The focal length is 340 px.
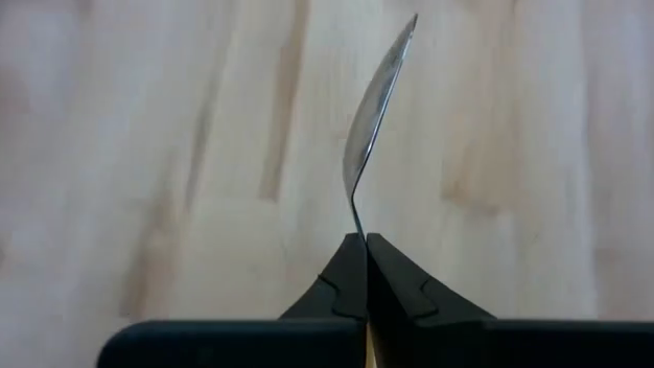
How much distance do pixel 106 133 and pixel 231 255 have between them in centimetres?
9.3

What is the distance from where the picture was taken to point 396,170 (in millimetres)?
187

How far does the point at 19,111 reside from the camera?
0.177m

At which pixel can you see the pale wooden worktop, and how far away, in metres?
[153, 154], 0.178 metres

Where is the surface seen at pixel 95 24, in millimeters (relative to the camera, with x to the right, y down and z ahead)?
(-130, -90, 192)

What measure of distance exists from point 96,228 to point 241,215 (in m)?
0.070

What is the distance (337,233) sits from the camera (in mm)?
176

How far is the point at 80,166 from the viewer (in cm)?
17.3

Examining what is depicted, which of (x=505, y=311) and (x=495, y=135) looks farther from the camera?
(x=495, y=135)

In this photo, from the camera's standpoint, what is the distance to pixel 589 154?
201 millimetres

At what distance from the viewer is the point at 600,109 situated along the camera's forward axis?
0.209 meters

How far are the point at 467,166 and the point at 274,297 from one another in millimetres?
127

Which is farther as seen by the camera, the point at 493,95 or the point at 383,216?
the point at 493,95

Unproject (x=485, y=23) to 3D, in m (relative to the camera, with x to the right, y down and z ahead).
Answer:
(0.102, -0.104, 0.217)

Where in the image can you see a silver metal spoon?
[374, 112]

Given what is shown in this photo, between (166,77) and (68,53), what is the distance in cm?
5.4

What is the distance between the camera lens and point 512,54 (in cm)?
21.3

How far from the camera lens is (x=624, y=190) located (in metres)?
0.196
